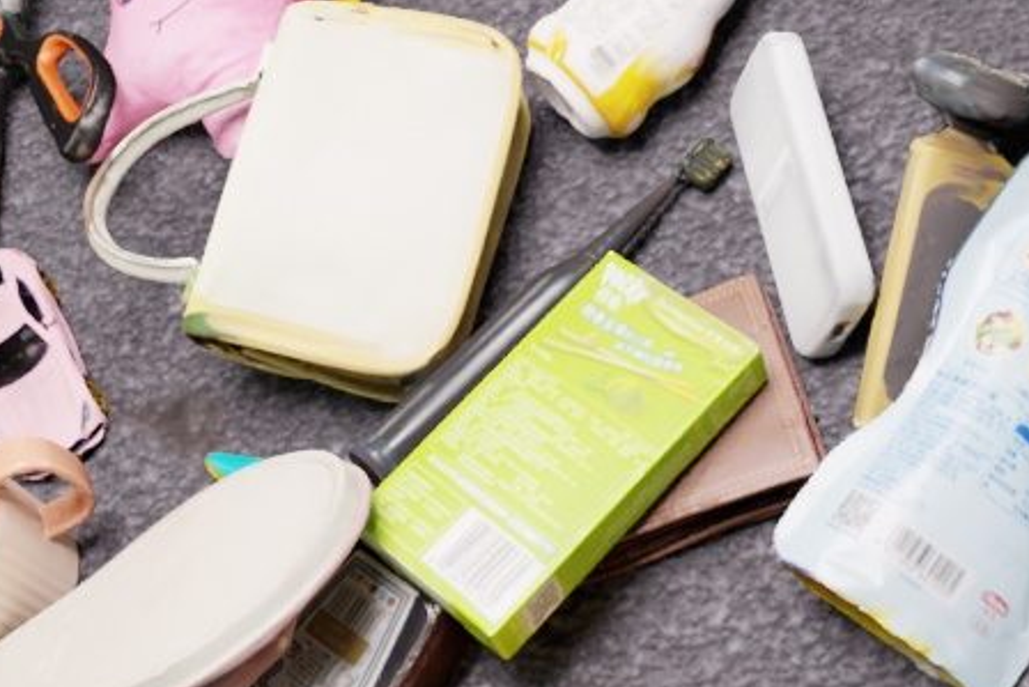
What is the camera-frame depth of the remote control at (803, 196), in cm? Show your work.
Edge pixels: (758, 39), (844, 343)
Physical size across the line of sight ~ 13.0 cm
Size in pixels = sqrt((844 - 758)**2 + (343 - 39)**2) = 316 px
Focal length ~ 2110 px
Depth = focal length * physical size / size in pixels = 2110 * 13.0 / 316 = 86.8 cm
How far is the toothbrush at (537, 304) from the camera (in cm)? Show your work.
Edge pixels: (361, 465), (722, 147)
Physical size across the line of sight ~ 20.2 cm
Size in pixels = sqrt((722 - 361)**2 + (465 - 147)**2) = 481 px
Depth = focal length * physical size / size in pixels = 2110 * 20.2 / 481 = 88.6 cm
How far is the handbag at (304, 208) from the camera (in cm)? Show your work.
Edge pixels: (90, 182), (482, 300)
Physical size across the line of sight ~ 17.9 cm
Size in pixels = sqrt((482 - 90)**2 + (300 - 182)**2) = 409 px
Depth = focal length * physical size / size in pixels = 2110 * 17.9 / 409 = 92.3 cm
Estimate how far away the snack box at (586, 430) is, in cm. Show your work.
Edge pixels: (697, 303), (427, 594)
Physical size across the line of sight ~ 15.6 cm
Size in pixels = sqrt((697 - 427)**2 + (594 - 303)**2) = 397 px
Depth = focal length * physical size / size in pixels = 2110 * 15.6 / 397 = 82.9 cm
